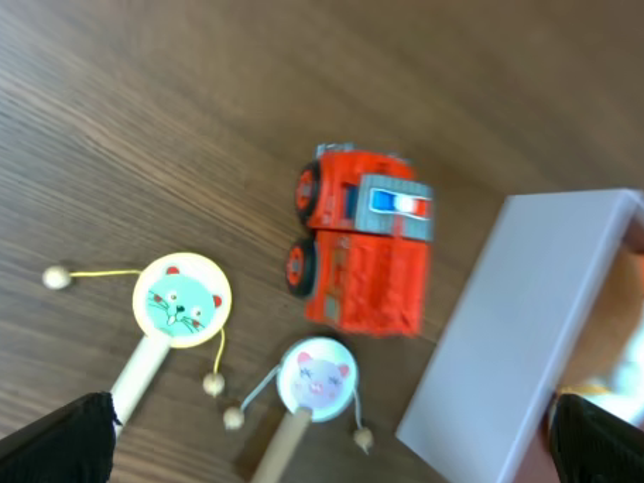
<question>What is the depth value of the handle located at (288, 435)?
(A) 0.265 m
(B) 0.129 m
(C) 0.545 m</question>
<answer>(A)</answer>
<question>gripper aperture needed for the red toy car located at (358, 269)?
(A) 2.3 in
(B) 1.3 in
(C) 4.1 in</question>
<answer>(A)</answer>
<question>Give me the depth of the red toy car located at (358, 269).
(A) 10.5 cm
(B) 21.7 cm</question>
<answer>(B)</answer>
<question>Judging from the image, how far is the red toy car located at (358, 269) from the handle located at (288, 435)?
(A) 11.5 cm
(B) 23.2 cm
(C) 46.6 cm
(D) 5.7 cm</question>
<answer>(A)</answer>
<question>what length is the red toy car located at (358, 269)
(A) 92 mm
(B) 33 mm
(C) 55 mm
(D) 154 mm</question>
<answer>(A)</answer>
